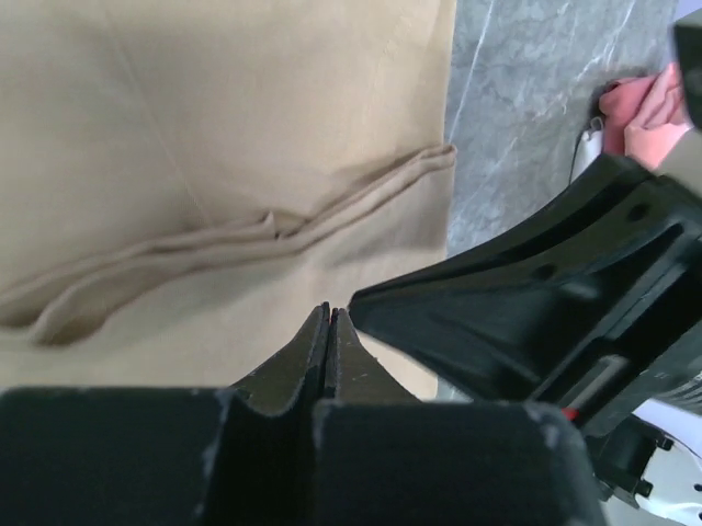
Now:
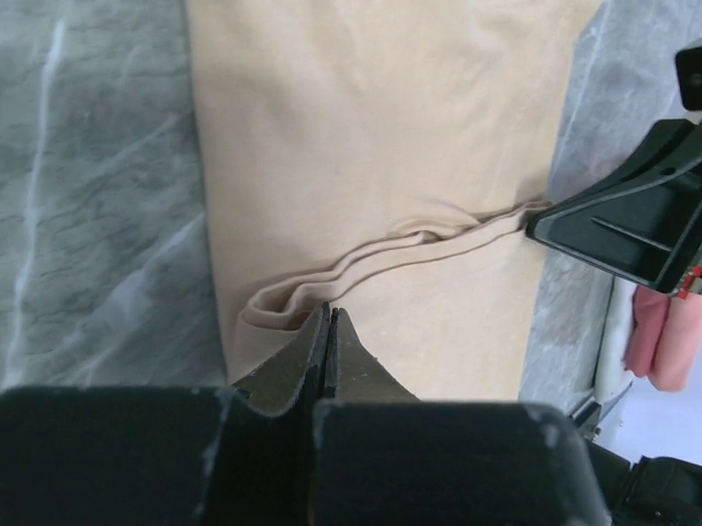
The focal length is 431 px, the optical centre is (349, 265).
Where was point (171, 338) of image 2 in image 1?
out of view
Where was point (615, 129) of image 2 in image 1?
[549, 53]
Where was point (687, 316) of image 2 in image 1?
hidden
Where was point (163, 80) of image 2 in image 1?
out of view
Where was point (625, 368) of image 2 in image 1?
hidden
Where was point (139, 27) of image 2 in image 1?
out of view
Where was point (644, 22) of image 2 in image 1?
out of view
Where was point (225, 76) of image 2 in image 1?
out of view
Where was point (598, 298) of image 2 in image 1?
hidden
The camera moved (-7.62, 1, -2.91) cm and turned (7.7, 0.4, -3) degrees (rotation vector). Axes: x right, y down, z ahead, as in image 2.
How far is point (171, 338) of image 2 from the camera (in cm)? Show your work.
Match in image 1: out of view, so can't triangulate
Depth ≈ 14.4 cm
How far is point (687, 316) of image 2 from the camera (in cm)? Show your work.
Match in image 1: hidden, so can't triangulate
Depth ≈ 44.5 cm
